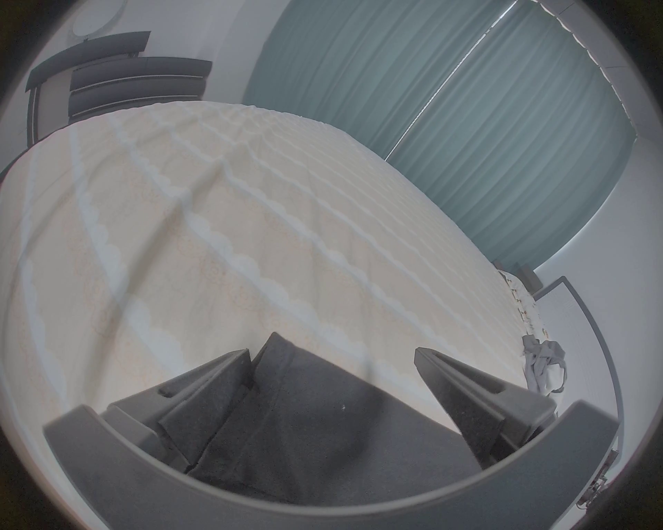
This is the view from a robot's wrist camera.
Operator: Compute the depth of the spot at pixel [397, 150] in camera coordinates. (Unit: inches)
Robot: roughly 47.0 in
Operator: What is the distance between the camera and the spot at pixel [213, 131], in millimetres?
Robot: roughly 218 mm
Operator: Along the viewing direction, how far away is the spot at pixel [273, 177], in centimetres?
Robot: roughly 21.9 cm
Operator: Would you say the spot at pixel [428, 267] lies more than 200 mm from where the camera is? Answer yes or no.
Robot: yes
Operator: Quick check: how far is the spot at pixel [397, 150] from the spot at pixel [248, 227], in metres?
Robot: roughly 1.473 m
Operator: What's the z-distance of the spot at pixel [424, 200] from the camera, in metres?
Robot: roughly 0.799 m
